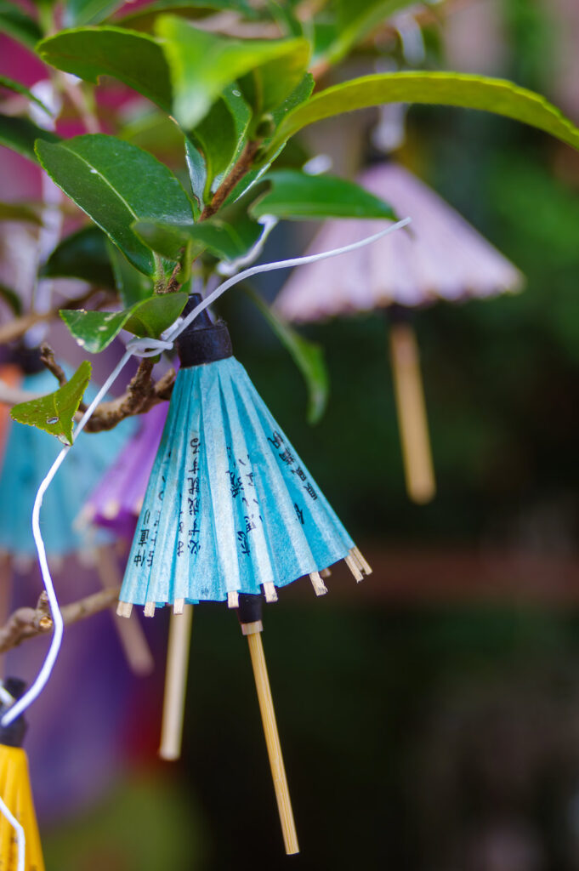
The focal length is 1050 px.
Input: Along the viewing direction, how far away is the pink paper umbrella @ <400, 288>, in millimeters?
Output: 283
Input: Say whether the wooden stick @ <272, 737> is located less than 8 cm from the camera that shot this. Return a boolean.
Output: False
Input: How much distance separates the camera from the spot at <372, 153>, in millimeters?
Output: 320
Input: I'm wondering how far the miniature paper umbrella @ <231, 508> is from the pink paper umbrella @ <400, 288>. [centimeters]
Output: 12.8
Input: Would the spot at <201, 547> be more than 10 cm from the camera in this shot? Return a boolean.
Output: True
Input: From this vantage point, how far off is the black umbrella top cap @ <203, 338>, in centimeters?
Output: 18.2
